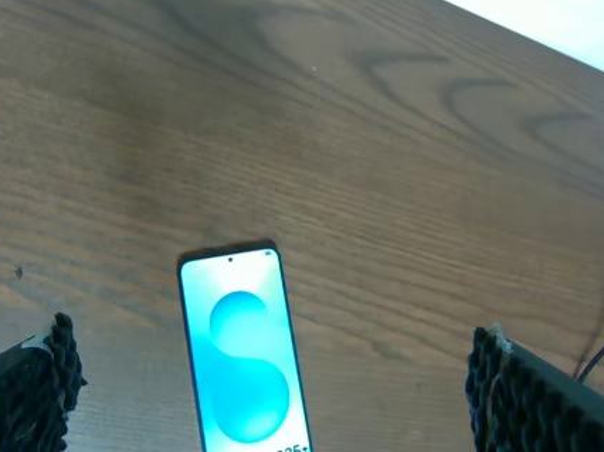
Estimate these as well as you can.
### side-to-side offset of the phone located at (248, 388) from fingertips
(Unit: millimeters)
20 left

